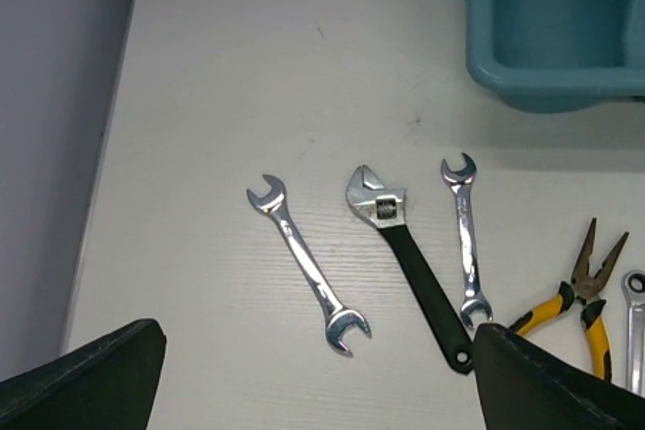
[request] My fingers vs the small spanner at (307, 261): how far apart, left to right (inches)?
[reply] 0.8 inches to the left.
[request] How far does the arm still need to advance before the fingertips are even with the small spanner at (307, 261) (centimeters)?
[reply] Approximately 22.1 centimeters.
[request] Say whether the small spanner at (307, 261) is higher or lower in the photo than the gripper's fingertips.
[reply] Higher.
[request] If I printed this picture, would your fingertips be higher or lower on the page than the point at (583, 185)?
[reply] Lower.
